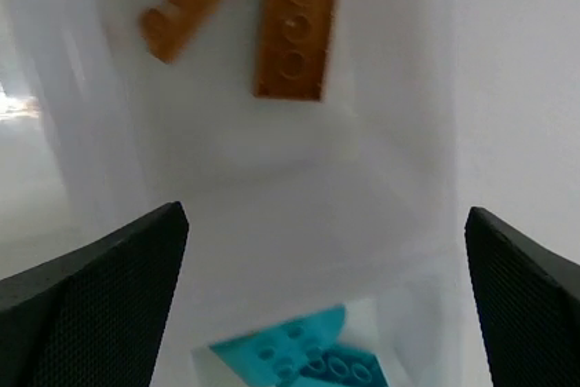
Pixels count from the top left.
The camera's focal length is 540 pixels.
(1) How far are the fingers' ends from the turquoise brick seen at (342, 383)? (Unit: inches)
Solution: Looks like 6.8 inches.
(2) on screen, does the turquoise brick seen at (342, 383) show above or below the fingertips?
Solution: The turquoise brick seen at (342, 383) appears below the fingertips in the image.
